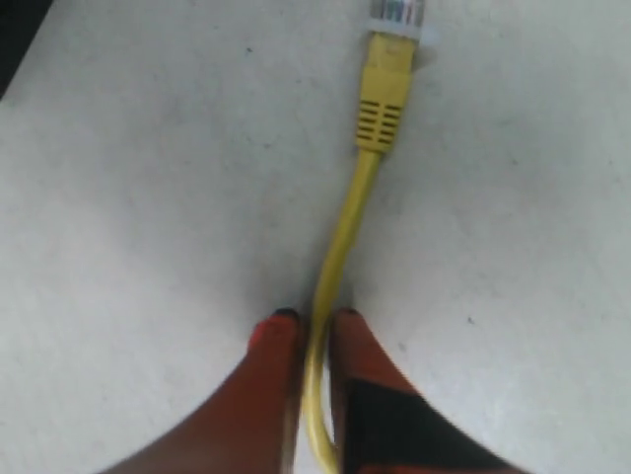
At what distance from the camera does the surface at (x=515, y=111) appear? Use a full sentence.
The camera's distance to the surface at (x=515, y=111) comes out to 11.8 cm.
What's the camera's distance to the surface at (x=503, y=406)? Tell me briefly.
The depth of the surface at (x=503, y=406) is 12.5 cm.
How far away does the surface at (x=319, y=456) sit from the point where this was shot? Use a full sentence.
In this image, the depth of the surface at (x=319, y=456) is roughly 12.3 cm.
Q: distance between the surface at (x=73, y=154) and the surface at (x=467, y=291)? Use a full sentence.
The straight-line distance between the surface at (x=73, y=154) and the surface at (x=467, y=291) is 10.6 cm.
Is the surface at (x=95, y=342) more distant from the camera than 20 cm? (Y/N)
N
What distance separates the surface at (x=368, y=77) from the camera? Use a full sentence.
The surface at (x=368, y=77) has a depth from the camera of 11.4 cm.
